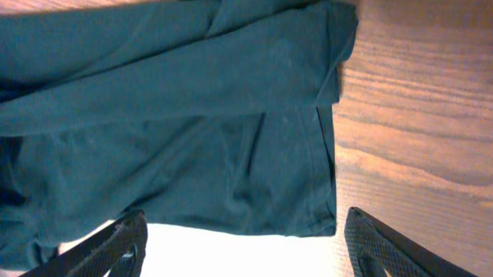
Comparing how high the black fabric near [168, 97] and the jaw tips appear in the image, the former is higher.
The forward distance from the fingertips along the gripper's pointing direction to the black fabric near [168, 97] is 18 cm.
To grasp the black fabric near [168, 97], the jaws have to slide left.
